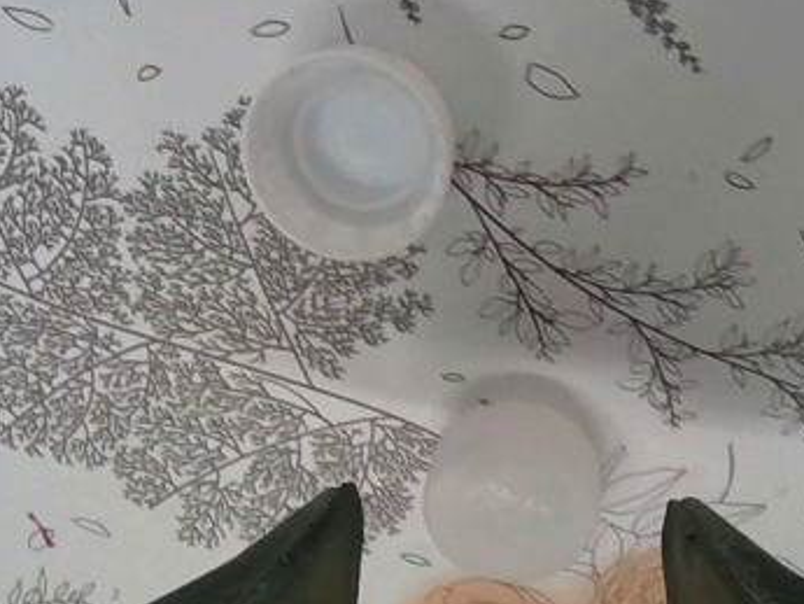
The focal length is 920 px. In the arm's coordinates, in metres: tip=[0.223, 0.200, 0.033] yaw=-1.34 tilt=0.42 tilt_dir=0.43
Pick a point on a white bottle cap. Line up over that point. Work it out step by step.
White bottle cap: pixel (513, 474)
Going straight down, the gripper lands at: (523, 444)
Gap right in the picture ~ -0.002 m
Gap up in the picture ~ -0.007 m
Picture right, in the arm's axes = (cos(yaw), sin(yaw)) = (cos(-1.34), sin(-1.34)) = (0.229, -0.973)
Picture up, in the arm's axes = (-sin(yaw), cos(yaw)) = (0.973, 0.229)
Move = gap right * picture right + gap up * picture up = -0.002 * (0.229, -0.973) + (-0.007) * (0.973, 0.229) = (-0.007, 0.000) m
Goal = tip + move = (0.223, 0.200) + (-0.007, 0.000) = (0.216, 0.200) m
Length of the move = sqrt((-0.007)**2 + 0.000**2) = 0.007 m
Lined up to begin with (within 0.02 m)? 0.007 < 0.02, so yes
